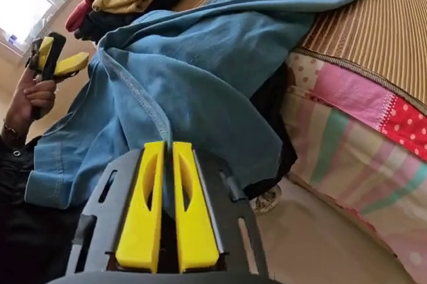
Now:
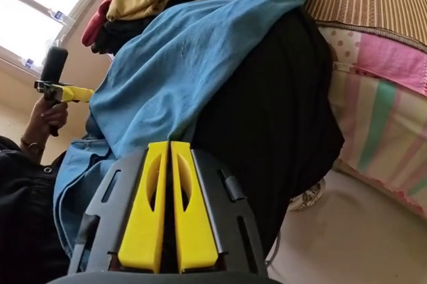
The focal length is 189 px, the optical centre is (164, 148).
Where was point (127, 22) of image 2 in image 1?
[111, 15]
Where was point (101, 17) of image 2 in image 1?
[87, 5]
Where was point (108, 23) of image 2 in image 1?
[93, 12]
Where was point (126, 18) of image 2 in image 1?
[110, 11]
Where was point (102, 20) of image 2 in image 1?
[87, 9]
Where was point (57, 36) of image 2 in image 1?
[43, 15]
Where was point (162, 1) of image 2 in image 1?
[146, 0]
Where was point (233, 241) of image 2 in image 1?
on the gripper
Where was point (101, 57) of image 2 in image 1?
[84, 43]
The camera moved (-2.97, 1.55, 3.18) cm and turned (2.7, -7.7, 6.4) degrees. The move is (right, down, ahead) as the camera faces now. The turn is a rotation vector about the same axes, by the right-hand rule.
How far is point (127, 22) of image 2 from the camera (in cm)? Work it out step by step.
Match in image 1: (111, 15)
Lens distortion: too large to triangulate
Estimated depth ≈ 53.4 cm
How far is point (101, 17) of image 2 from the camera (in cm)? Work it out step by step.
Match in image 1: (87, 5)
Lens distortion: too large to triangulate
Estimated depth ≈ 58.7 cm
